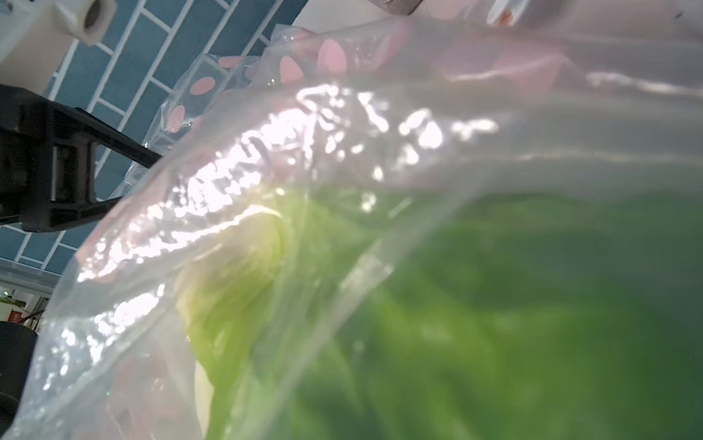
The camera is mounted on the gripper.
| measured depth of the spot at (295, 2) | 17.3 in |
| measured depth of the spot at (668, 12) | 5.5 in |
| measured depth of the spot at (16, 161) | 5.5 in |
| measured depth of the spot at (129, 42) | 15.8 in |
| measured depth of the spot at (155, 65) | 16.8 in |
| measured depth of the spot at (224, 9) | 16.4 in |
